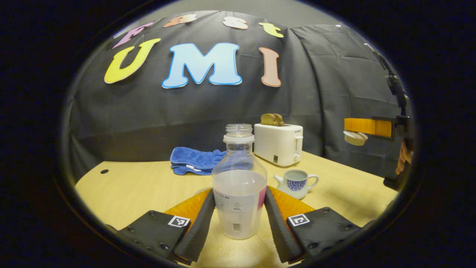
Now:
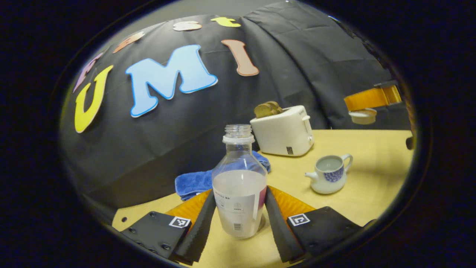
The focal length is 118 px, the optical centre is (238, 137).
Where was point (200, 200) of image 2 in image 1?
on the gripper
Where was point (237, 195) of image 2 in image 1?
moved
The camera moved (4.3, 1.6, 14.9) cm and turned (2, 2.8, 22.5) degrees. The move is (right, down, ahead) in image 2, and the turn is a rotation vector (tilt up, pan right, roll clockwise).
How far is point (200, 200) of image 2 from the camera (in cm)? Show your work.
Same point in image 1: it moves with the camera, so can't triangulate
Estimated depth: about 10.3 cm
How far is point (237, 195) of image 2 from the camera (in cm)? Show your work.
Same point in image 1: it moved, so can't triangulate
Estimated depth: about 9.7 cm
